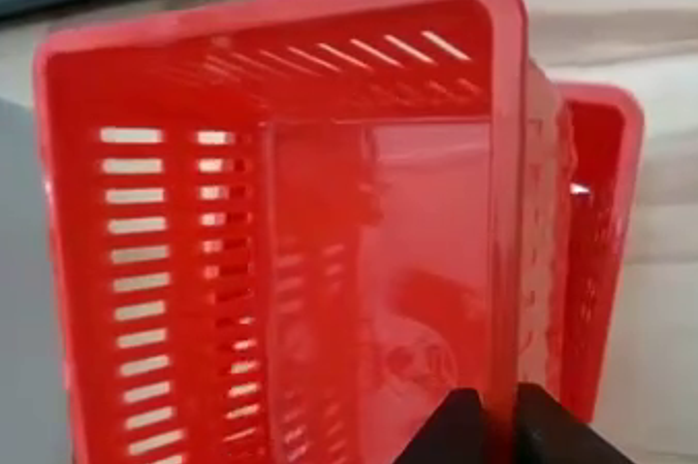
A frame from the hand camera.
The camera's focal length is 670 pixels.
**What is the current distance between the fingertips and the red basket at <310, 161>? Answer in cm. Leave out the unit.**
9.1

